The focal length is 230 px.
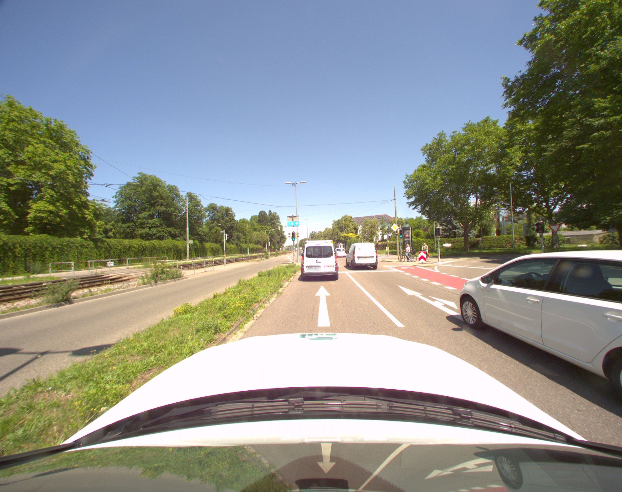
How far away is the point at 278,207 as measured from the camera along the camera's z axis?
26.0 meters

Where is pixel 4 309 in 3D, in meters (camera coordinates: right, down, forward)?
(-9.18, 1.90, 6.88)

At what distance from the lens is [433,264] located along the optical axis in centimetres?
1808

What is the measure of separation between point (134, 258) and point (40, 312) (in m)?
25.3

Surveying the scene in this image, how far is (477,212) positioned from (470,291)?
118 feet

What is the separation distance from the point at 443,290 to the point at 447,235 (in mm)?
57133

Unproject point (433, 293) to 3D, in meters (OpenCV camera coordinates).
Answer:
(3.80, 1.56, 7.50)

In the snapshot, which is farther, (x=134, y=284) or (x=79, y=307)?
(x=134, y=284)

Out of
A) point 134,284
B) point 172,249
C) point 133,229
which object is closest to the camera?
point 134,284

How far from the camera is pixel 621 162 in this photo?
12239 millimetres

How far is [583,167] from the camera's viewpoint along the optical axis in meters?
15.5

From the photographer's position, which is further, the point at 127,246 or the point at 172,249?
the point at 172,249

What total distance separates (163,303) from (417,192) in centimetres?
3748

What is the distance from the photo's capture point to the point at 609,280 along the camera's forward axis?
2552 mm

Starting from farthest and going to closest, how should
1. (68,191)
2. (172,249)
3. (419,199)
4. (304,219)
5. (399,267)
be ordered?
(304,219) → (419,199) → (172,249) → (68,191) → (399,267)

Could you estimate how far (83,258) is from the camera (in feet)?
70.4

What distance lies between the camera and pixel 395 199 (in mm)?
36914

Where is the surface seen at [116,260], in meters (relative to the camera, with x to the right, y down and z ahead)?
(-21.66, 1.69, 25.40)

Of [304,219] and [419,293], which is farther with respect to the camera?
[304,219]

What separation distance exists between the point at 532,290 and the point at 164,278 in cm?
1377

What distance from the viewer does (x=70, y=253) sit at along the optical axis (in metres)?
20.4

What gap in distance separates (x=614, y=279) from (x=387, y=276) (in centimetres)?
917

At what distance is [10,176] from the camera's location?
19.5 meters
